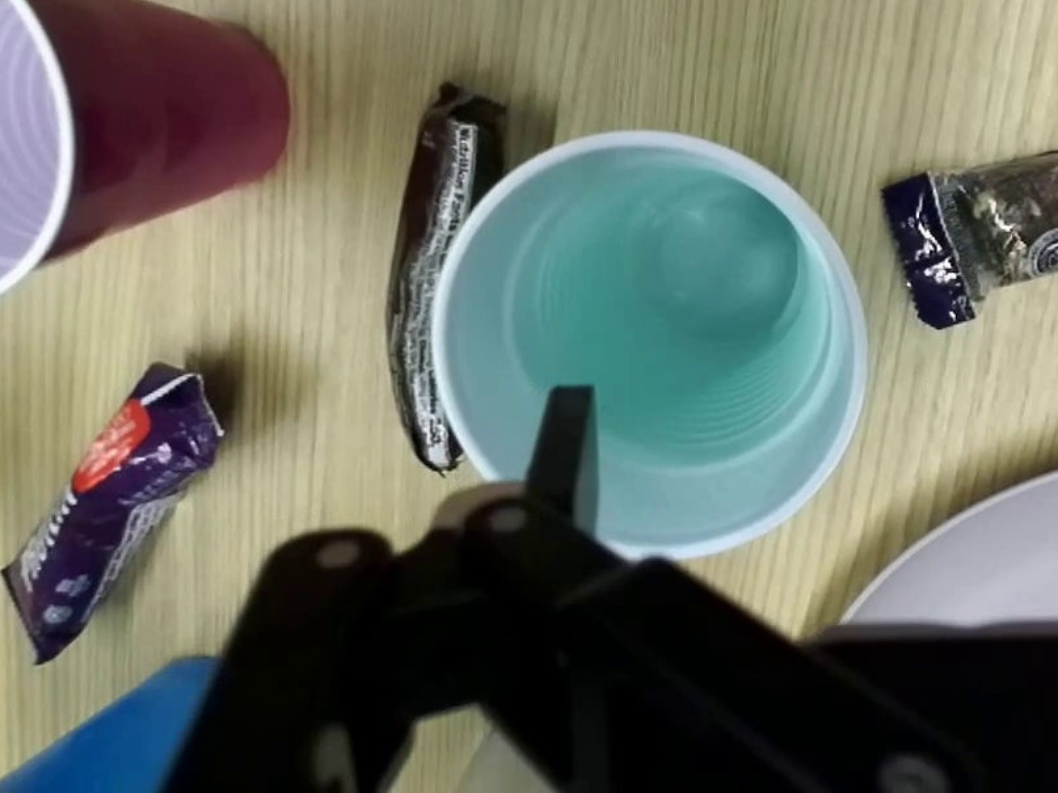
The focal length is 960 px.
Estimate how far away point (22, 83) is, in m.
0.27
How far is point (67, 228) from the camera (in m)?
0.22
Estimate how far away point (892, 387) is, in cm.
31.6
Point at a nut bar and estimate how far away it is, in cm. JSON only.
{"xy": [150, 454], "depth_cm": 33.1}
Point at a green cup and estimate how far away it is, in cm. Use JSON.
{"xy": [645, 279], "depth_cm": 31.6}
